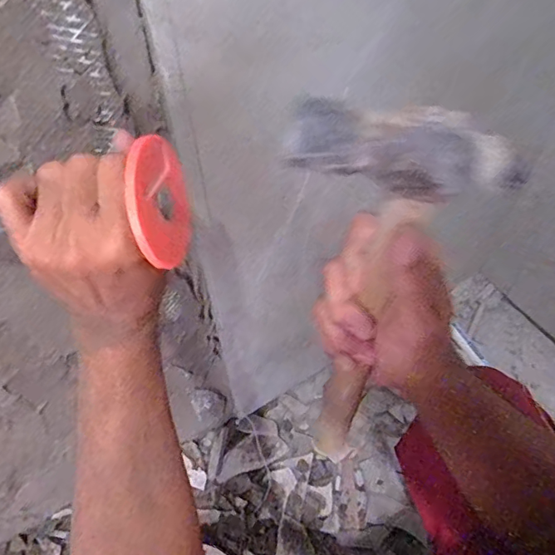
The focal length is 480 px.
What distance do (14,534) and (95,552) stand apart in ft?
1.776

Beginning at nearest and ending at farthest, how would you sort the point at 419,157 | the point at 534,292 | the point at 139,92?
the point at 419,157
the point at 139,92
the point at 534,292

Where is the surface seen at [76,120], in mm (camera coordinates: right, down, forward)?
(-138, -107, 332)

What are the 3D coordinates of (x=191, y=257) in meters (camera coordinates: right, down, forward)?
(-0.090, -0.020, 0.507)

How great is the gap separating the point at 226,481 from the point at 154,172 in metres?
0.664

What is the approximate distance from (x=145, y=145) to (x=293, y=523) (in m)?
0.706

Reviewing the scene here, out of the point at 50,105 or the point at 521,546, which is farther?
the point at 521,546

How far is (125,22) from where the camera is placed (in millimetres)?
310

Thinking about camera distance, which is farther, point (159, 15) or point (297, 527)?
point (297, 527)

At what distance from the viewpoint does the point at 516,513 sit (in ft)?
1.901

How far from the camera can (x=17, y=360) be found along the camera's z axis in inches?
18.17

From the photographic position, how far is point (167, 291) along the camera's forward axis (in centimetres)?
51.9

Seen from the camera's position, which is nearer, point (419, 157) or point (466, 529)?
point (419, 157)

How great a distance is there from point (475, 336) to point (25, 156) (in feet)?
2.942

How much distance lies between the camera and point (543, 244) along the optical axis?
891 mm

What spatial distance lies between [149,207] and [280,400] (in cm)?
71.3

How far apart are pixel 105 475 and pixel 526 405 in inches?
19.61

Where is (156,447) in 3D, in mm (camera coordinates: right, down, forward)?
(-82, 115, 328)

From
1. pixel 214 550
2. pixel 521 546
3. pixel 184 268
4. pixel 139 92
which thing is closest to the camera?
pixel 139 92

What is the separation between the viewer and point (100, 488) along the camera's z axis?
0.986ft

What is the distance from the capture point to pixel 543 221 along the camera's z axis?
0.850 metres

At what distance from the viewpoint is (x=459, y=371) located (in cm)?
61.1

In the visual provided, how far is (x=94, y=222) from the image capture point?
26.5cm
